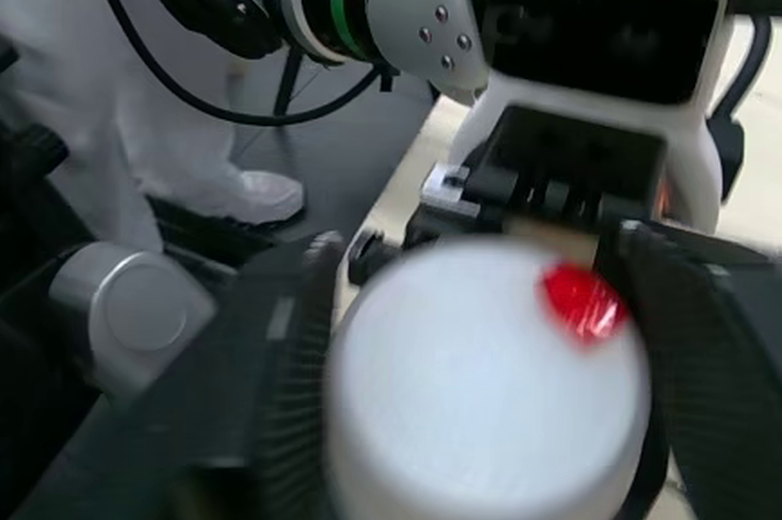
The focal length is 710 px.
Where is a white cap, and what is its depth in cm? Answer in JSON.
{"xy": [486, 432], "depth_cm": 8.0}
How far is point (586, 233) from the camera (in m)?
0.13
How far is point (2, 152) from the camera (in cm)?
55.4
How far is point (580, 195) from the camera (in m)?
0.13
